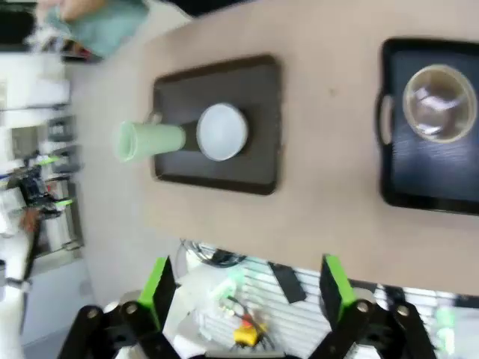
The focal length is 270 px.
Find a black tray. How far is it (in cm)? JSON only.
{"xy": [245, 82], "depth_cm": 56.0}
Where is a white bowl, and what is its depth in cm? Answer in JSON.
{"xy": [221, 130], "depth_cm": 59.1}
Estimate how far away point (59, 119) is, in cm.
299.9
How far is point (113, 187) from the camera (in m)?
2.63
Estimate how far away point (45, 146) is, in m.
3.00
